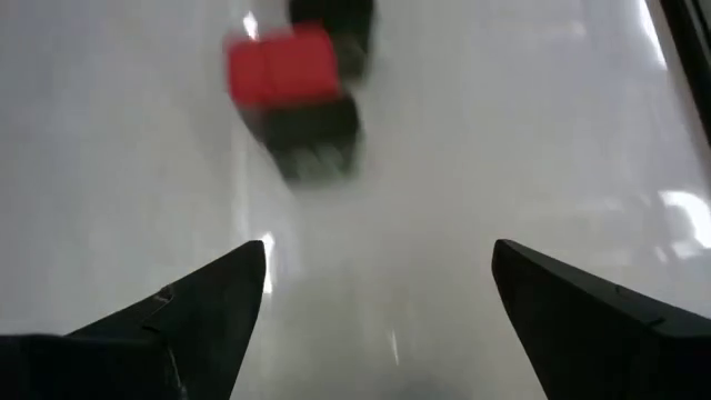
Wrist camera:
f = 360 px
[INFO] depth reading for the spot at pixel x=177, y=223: 0.278 metres
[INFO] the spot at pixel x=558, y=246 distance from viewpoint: 0.290 metres
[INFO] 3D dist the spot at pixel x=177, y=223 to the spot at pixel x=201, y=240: 0.023 metres
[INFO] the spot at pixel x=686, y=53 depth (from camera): 0.329 metres
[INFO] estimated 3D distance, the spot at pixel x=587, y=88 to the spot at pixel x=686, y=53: 0.103 metres
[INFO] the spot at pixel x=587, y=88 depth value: 0.320 metres
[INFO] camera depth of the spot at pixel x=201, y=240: 0.277 metres
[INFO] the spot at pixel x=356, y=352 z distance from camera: 0.265 metres
